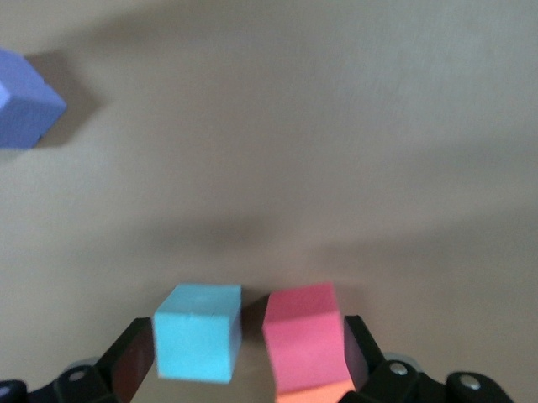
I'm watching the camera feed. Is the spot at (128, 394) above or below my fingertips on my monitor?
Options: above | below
below
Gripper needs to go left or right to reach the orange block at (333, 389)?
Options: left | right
right
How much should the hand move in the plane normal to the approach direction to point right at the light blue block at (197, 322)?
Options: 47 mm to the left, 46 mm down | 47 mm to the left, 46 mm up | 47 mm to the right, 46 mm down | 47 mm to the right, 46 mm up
47 mm to the left, 46 mm down
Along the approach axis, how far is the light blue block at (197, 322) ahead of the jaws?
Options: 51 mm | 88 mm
88 mm
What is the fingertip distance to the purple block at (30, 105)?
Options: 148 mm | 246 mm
246 mm
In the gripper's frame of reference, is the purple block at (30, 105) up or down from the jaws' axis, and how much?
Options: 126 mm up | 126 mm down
126 mm up
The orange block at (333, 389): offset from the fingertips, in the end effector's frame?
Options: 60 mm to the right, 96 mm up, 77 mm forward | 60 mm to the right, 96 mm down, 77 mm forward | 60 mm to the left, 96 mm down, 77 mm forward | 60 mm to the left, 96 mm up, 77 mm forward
60 mm to the right, 96 mm down, 77 mm forward
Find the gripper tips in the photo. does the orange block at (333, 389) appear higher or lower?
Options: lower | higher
lower
